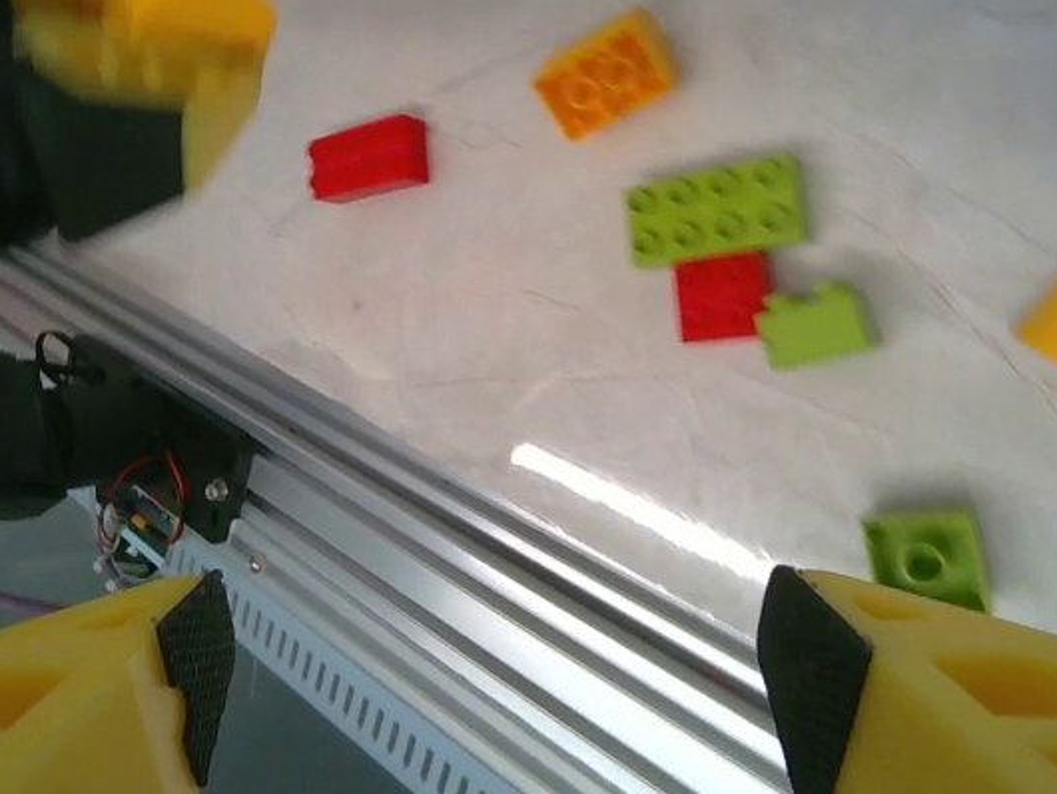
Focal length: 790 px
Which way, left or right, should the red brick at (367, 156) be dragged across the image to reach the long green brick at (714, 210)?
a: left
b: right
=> b: right
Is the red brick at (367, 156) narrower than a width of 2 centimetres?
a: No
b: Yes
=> a: No
